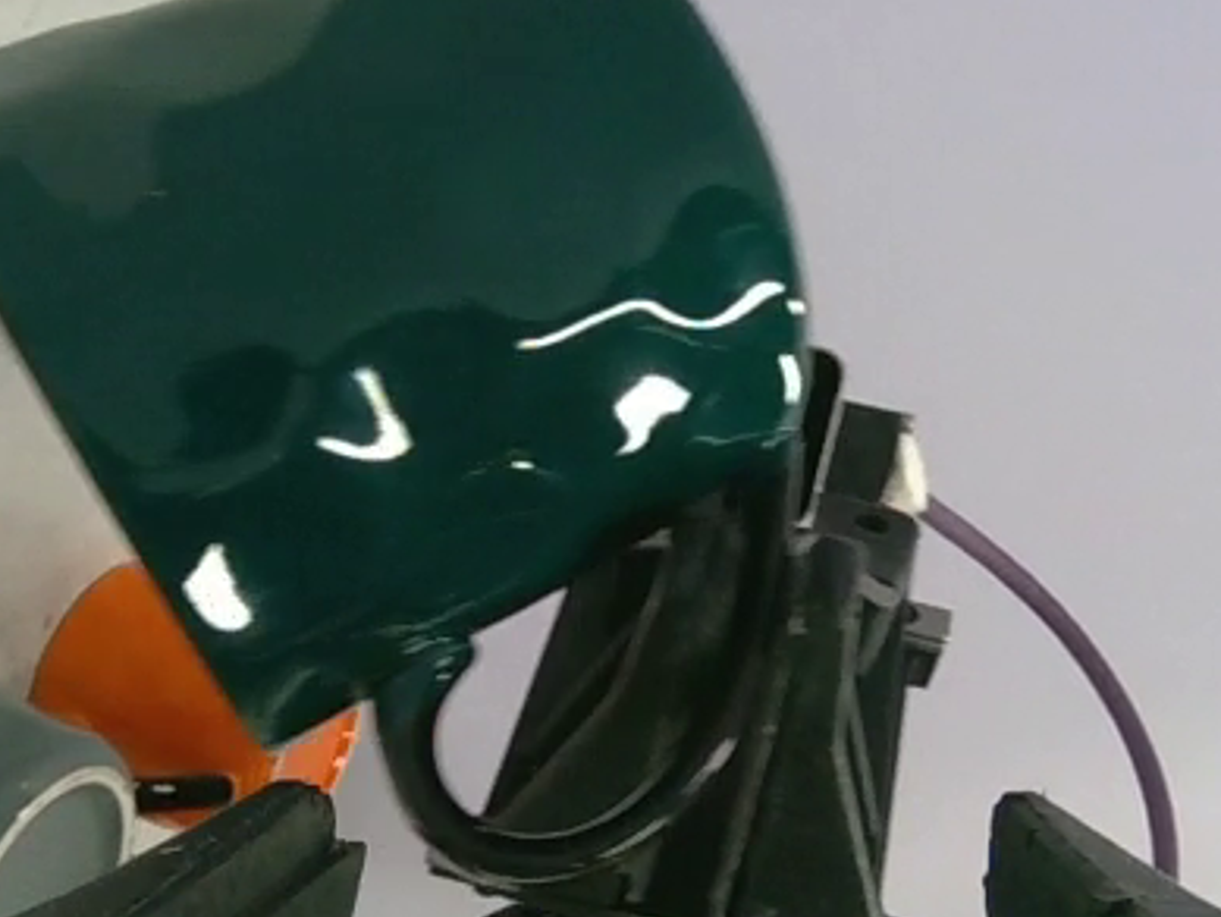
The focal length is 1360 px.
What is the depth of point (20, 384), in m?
0.40
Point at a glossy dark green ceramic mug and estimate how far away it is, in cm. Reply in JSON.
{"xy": [356, 299], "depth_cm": 12.7}
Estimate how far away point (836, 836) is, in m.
0.20
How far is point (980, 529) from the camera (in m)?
0.71
